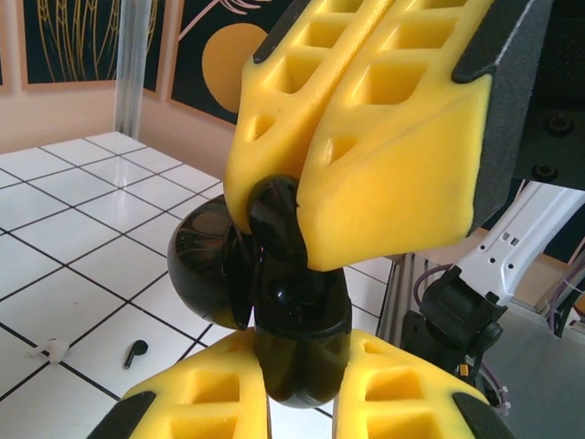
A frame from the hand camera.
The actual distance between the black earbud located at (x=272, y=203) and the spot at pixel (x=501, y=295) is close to 40.8 cm.
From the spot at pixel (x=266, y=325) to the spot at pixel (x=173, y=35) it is 85.9 cm.
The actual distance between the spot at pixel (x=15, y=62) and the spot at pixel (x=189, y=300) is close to 74.8 cm.
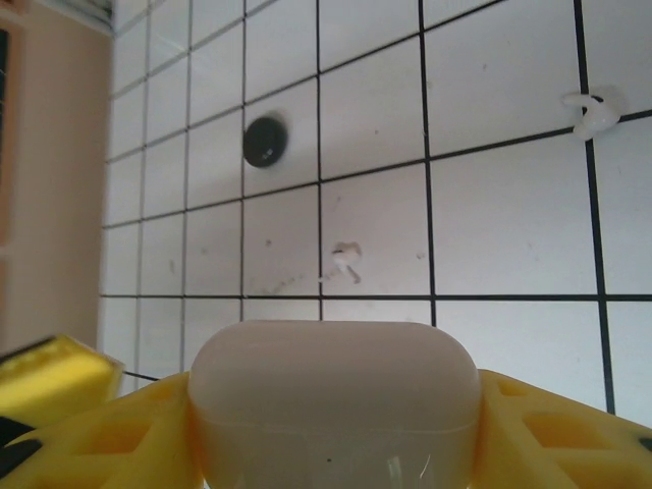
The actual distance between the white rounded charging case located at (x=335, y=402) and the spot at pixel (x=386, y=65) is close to 30.8 cm.
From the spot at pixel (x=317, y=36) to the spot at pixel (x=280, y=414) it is 37.3 cm.
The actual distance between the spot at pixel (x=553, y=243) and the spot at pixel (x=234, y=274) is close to 28.8 cm.
